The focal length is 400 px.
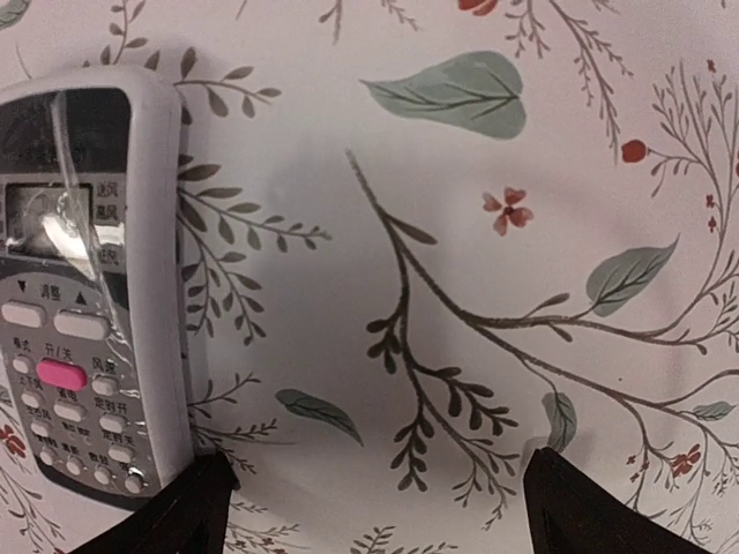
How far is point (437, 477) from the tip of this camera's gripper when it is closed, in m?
0.017

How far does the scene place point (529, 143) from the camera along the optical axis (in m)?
0.077

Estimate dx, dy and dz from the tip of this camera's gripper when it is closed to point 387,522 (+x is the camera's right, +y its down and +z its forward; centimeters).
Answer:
(0.3, 2.0, 0.8)

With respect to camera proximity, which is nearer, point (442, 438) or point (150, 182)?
point (150, 182)

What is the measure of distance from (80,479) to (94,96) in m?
0.103

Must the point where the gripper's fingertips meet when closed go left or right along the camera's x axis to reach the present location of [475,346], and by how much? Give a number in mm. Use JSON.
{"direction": "right", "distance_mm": 23}

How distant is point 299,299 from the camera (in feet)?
0.274

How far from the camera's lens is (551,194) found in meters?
0.080

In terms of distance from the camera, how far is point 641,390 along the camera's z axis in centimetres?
9.4

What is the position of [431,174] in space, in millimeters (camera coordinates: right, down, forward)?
(12, -20, 78)

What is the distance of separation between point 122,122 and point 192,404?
68 mm

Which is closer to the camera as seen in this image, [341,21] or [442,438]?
[341,21]

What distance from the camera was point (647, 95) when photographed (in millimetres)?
74

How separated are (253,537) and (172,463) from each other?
44mm

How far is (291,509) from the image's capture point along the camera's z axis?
98 mm

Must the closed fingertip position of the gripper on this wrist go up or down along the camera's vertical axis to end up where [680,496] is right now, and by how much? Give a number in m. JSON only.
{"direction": "down", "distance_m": 0.039}

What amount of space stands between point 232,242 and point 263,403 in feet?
0.128

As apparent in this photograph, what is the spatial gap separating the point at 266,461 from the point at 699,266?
132 mm

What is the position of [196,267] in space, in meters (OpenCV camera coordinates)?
(-0.038, -0.002, 0.081)

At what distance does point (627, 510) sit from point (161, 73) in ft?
0.440

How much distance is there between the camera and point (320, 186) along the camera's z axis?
0.257 feet

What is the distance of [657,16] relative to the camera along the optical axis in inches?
2.72

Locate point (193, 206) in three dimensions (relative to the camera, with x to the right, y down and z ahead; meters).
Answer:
(-0.038, -0.015, 0.078)

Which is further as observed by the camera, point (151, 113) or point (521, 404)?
point (521, 404)

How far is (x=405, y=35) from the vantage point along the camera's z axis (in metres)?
0.071
